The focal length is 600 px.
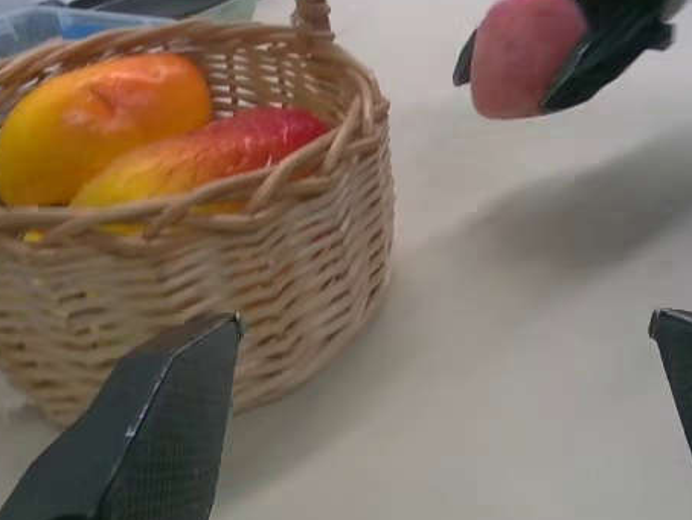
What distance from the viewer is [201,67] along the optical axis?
1.090ft

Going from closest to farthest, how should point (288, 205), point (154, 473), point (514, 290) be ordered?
1. point (154, 473)
2. point (288, 205)
3. point (514, 290)

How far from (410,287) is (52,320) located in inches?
6.11

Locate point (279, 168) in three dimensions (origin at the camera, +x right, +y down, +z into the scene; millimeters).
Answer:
(-21, -29, 194)

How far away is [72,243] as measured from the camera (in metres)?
0.181

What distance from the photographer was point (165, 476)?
0.224 ft

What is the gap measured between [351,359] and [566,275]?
11.7 centimetres

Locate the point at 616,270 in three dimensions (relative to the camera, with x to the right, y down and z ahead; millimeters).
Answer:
(134, 5, 289)

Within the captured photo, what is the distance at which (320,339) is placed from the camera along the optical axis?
0.774 feet

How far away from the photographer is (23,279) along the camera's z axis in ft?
0.626

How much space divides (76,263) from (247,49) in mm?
186

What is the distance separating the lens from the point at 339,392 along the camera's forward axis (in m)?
0.241

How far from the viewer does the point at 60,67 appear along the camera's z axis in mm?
299

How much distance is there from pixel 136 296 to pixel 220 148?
0.067m

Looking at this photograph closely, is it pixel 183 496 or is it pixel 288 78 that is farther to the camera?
pixel 288 78

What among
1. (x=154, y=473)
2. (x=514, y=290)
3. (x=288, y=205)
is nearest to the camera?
(x=154, y=473)

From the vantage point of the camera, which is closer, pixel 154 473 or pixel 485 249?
pixel 154 473

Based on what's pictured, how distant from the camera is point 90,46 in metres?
0.307

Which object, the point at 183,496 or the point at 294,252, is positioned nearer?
the point at 183,496

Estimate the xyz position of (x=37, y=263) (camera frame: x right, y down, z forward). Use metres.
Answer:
(-0.092, 0.001, 0.184)

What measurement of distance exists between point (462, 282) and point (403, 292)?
30 mm

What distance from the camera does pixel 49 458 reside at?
6.2cm

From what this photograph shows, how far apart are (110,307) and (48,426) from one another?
0.079m
